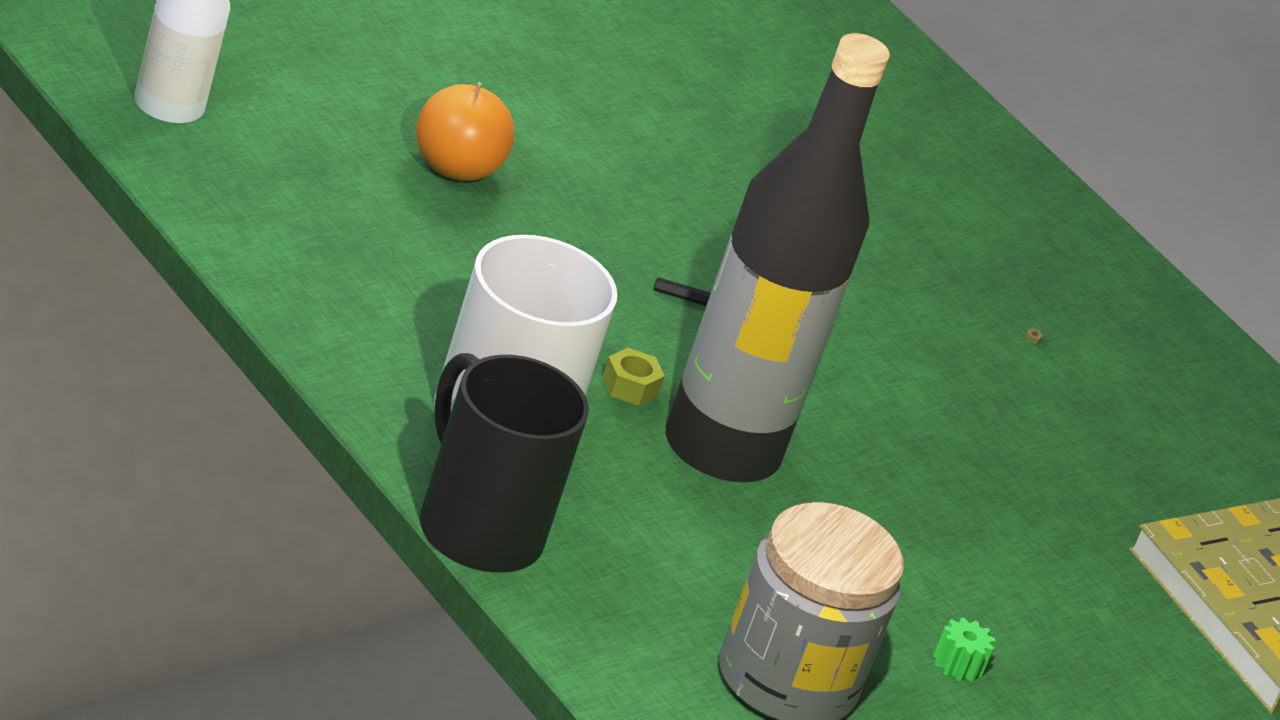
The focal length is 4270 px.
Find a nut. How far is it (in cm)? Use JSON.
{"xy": [633, 376], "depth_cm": 265.7}
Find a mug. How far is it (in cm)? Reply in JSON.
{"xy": [500, 459], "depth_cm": 244.7}
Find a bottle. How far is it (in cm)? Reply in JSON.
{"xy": [780, 285], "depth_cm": 253.9}
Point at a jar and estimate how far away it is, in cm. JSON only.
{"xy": [812, 613], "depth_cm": 240.5}
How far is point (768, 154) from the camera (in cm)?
293.1
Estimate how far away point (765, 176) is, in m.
2.534
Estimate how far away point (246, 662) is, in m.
3.560
